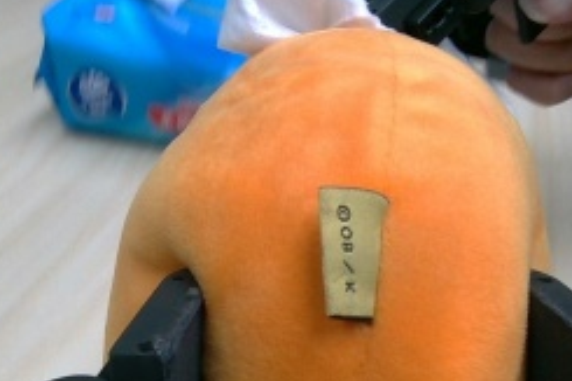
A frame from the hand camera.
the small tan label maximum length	0.7 inches
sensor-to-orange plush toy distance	2.9 inches
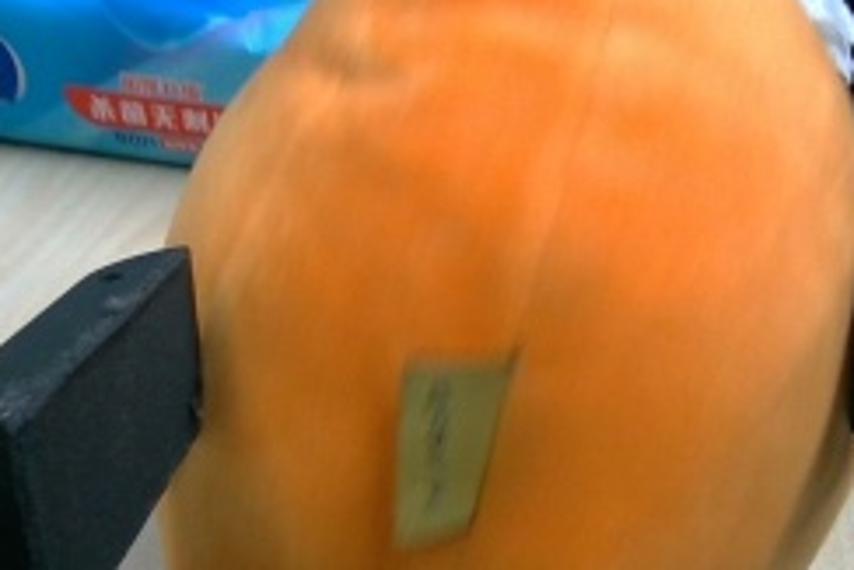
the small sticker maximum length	0.8 inches
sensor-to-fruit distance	3.0 inches
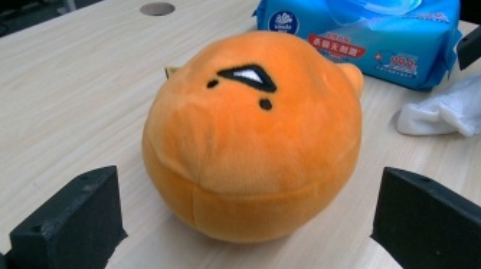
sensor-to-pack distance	12.0 inches
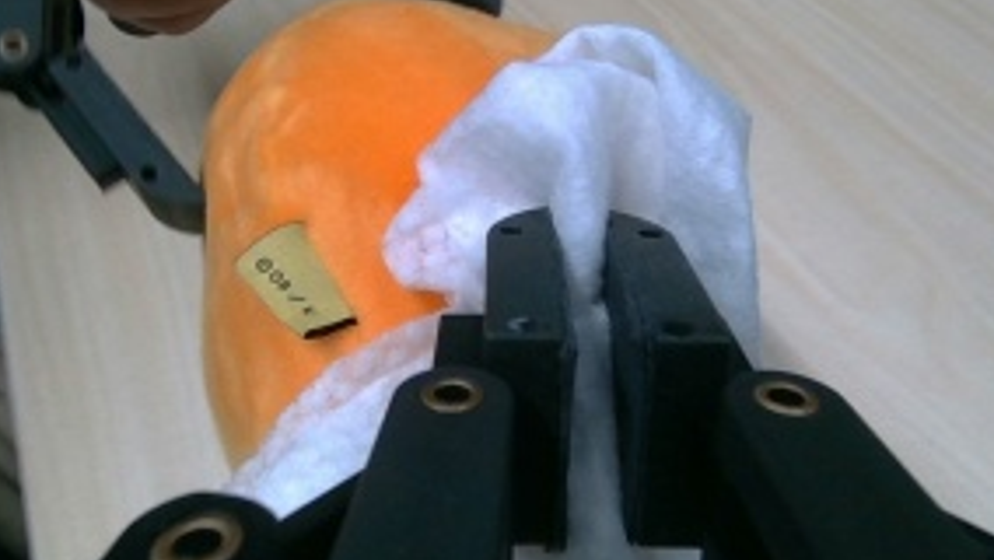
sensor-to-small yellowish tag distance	4.4 inches
